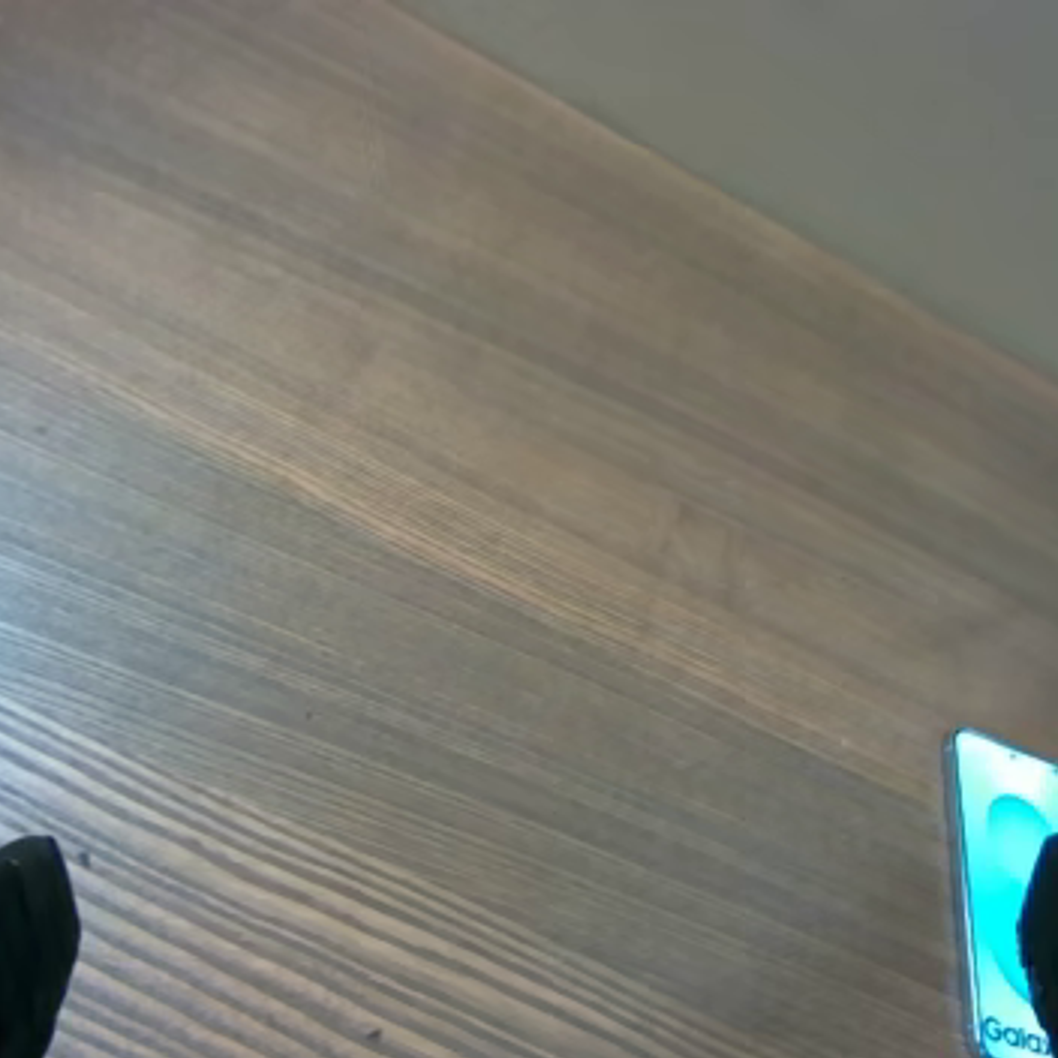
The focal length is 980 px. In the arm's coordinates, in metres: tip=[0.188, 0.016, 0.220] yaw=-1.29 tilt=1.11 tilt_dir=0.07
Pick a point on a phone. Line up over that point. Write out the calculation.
Phone: at (1011, 791)
Where the gripper would land: below the image
Gap right in the image ≈ 0.326 m
Gap up in the image ≈ 0.137 m
Image right, in the arm's axes = (cos(yaw), sin(yaw)) = (cos(-1.29), sin(-1.29)) = (0.277, -0.961)
Image up, in the arm's axes = (-sin(yaw), cos(yaw)) = (0.961, 0.277)
Move = gap right × image right + gap up × image up = 0.326 × (0.277, -0.961) + 0.137 × (0.961, 0.277) = (0.222, -0.275) m
Target = tip + move = (0.188, 0.016) + (0.222, -0.275) = (0.410, -0.259) m
Length of the move = √(0.222² + (-0.275)²) = 0.353 m
Lined up before moving (within 0.02 m)? 0.353 ≥ 0.02, so no
